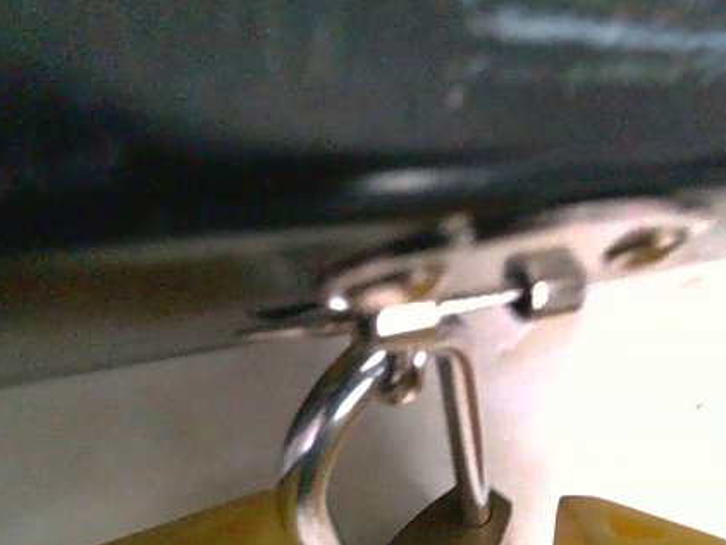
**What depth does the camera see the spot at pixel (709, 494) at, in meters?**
About 0.134 m.

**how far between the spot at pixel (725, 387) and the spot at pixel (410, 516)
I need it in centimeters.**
About 7.9 cm.

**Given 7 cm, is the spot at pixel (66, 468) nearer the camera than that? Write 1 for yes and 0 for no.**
0

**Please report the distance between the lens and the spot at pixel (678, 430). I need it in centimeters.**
About 13.4 cm.

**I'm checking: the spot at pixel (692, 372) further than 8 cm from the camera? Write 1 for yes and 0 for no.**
1

